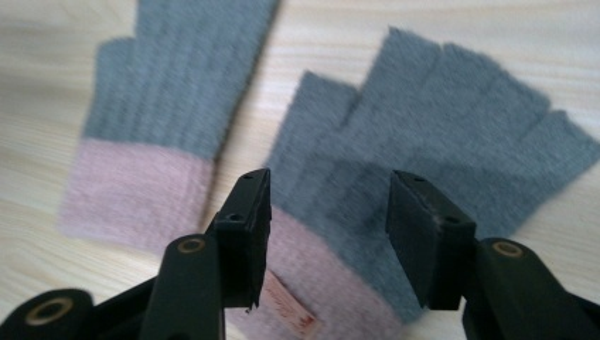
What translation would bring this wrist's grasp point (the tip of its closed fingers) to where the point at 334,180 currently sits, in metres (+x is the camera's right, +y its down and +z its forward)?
(0.006, -0.004, 0.016)

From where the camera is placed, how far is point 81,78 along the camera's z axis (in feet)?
0.65

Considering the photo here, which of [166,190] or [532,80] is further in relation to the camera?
[166,190]

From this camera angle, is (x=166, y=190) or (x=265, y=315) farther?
(x=166, y=190)

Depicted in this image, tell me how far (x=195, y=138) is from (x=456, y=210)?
0.391ft

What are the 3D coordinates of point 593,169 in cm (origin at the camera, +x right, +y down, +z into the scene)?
(10.9, -0.1, 11.3)

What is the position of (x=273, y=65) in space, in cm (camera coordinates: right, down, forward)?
(-1.3, -5.4, 15.7)

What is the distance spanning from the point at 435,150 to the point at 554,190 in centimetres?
4.5

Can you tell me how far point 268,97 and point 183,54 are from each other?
0.05 metres

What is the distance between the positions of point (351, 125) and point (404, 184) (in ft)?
0.16

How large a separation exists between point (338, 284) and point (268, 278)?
0.094 feet

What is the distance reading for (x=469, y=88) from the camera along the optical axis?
0.12 m

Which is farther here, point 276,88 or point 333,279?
point 276,88

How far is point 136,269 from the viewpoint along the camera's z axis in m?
0.17

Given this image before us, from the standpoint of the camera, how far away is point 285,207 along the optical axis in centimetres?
13.3

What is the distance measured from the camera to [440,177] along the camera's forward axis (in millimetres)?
116

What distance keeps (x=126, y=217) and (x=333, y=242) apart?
0.323 feet

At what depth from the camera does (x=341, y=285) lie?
4.76 inches

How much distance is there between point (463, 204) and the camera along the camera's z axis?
11.8 centimetres

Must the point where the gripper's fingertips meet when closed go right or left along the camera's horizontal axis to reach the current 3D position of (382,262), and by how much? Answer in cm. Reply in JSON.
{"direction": "right", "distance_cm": 2.2}

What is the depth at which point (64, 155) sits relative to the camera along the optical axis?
193 millimetres

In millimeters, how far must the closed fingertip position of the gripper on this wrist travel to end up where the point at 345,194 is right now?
19

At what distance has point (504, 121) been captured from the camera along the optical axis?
11.7 centimetres

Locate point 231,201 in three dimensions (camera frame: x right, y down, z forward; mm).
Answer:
(-18, 8, 81)

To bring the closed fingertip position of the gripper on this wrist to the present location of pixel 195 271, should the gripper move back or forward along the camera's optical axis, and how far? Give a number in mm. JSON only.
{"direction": "back", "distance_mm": 52}
